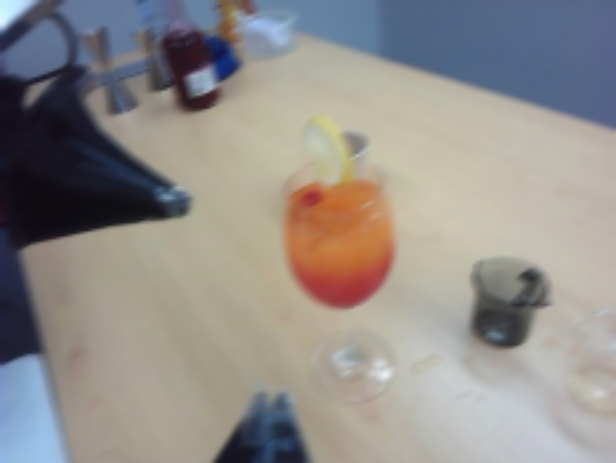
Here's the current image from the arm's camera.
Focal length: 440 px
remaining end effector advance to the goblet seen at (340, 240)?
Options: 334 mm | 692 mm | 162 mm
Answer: 162 mm
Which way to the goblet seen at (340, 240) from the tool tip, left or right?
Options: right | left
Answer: right
